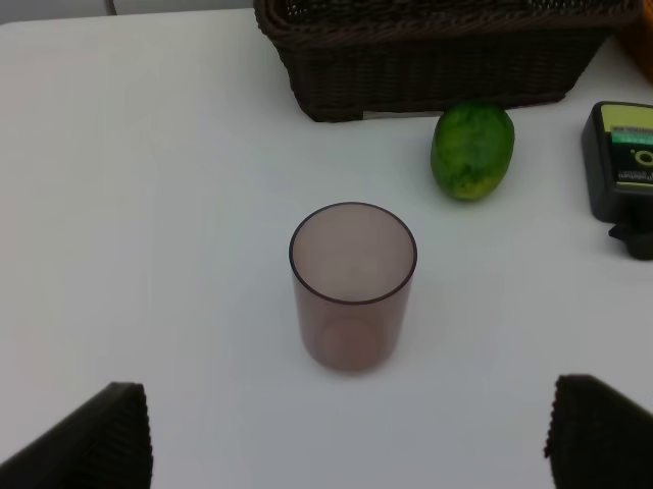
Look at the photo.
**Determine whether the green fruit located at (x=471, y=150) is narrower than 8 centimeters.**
yep

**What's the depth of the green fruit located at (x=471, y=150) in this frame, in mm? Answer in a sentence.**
The distance between the lens and the green fruit located at (x=471, y=150) is 448 millimeters.

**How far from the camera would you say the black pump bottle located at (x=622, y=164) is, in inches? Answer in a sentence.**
Relative to the camera, the black pump bottle located at (x=622, y=164) sits at a depth of 17.8 inches.

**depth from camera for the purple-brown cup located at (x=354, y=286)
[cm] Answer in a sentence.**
Looking through the camera, the purple-brown cup located at (x=354, y=286) is about 38.9 centimeters away.

